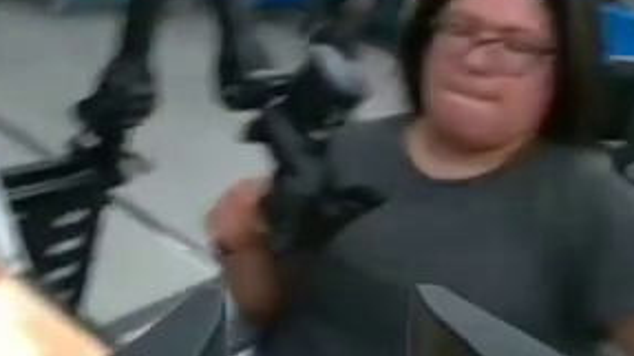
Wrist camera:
What is the distance between the camera and point (383, 326)?
Answer: Roughly 70.9 cm
Which has the lower depth value, point (370, 233) or point (49, 255)?
Answer: Point (370, 233)
Of point (374, 255) and point (85, 253), which sits deeper in the scene?
Answer: Point (85, 253)
Point (365, 248) to point (85, 253), how far?
Answer: Roughly 40.1 cm
distance from camera to point (593, 328)?
Answer: Roughly 67.9 cm
